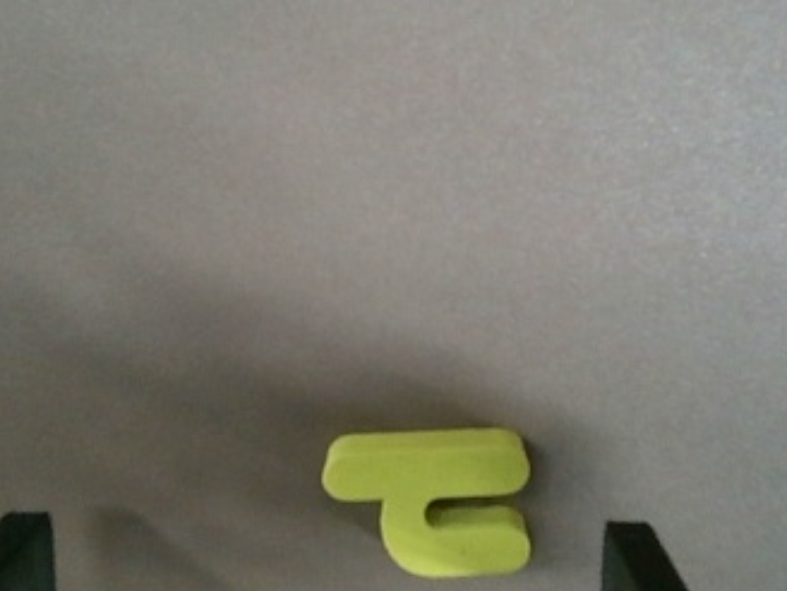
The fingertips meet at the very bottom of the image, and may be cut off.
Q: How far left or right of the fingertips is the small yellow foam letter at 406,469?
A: Probably 1.3 cm right.
